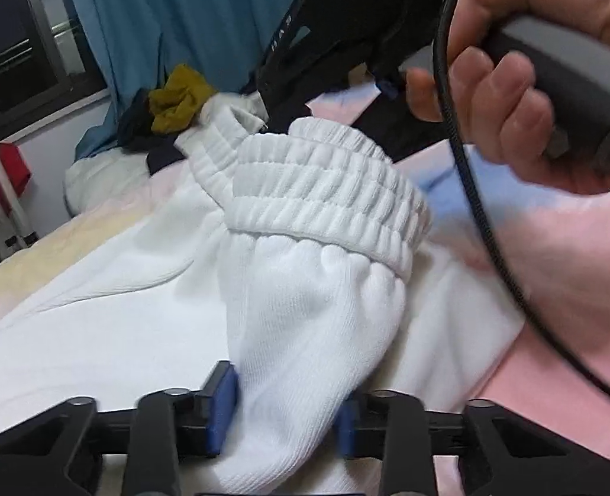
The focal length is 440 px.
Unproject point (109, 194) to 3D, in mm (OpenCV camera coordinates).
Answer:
(-524, -148, 1108)

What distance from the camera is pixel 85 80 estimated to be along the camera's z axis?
5.038 ft

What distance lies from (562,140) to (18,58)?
1.95m

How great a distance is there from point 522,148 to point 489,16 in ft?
0.18

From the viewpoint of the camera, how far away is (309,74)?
0.582ft

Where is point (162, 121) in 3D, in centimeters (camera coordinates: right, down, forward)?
(-42.0, -38.1, 123.8)

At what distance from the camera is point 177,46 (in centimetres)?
155.4

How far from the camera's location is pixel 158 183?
23.62 inches

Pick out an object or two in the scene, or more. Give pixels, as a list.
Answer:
- white sweatpants (135, 307)
- ribbed elastic waistband (325, 189)

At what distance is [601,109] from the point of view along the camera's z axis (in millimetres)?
115

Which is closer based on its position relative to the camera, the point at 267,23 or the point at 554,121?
the point at 554,121

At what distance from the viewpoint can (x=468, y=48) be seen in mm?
152

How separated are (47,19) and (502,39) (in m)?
1.90

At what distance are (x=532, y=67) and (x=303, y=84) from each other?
0.310 feet

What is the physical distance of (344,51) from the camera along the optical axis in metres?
0.17

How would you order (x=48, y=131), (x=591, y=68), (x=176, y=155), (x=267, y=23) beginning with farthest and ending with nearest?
(x=267, y=23) > (x=48, y=131) > (x=176, y=155) > (x=591, y=68)

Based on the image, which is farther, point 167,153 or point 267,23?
point 267,23

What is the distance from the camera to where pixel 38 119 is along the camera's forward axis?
1450mm
